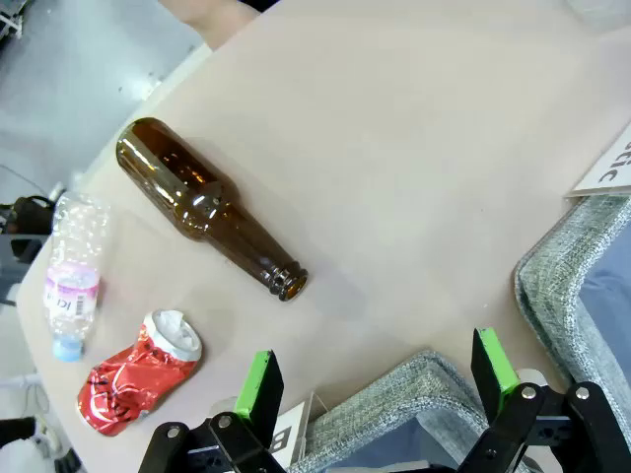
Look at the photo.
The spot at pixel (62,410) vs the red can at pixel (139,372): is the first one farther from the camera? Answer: Yes.
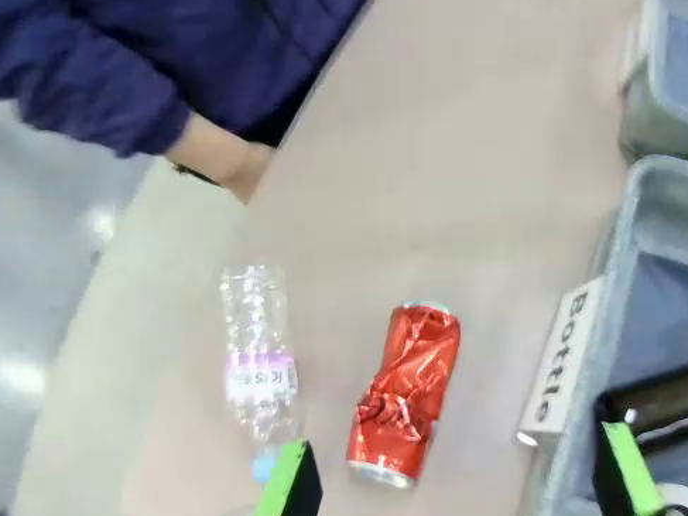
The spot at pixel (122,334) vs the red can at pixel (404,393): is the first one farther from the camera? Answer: Yes.
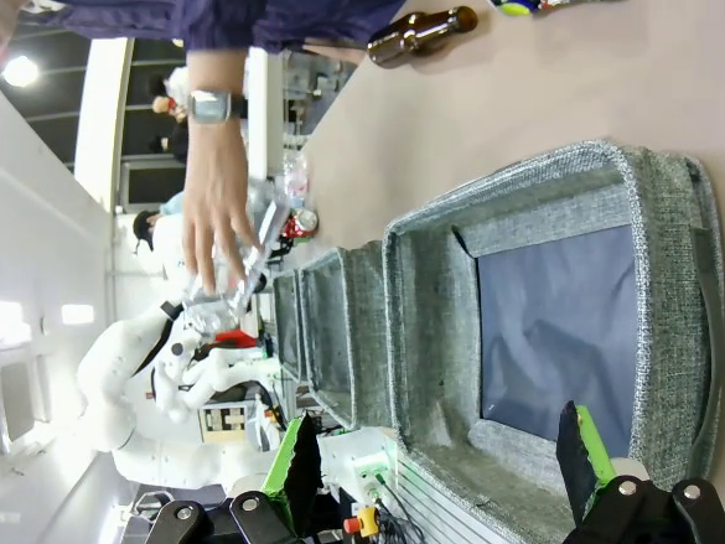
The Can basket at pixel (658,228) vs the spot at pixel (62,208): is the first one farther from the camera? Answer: No.
